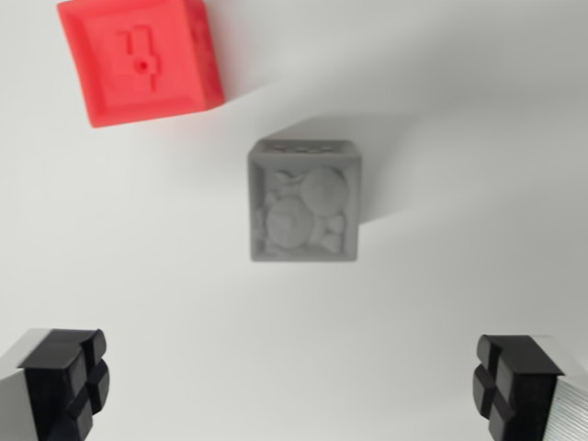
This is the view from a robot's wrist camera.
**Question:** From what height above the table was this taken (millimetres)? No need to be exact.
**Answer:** 268 mm

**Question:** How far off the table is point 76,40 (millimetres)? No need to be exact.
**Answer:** 49 mm

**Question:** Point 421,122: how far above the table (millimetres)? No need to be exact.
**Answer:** 0 mm

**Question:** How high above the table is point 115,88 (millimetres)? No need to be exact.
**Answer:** 48 mm

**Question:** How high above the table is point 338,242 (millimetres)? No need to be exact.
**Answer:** 52 mm

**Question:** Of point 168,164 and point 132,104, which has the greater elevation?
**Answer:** point 132,104

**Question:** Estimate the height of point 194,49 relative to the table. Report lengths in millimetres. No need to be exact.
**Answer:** 47 mm

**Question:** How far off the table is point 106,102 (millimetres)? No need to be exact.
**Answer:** 49 mm

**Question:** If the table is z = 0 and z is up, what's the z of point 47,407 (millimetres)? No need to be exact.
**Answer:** 193 mm

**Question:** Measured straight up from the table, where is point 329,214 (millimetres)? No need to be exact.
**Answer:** 51 mm

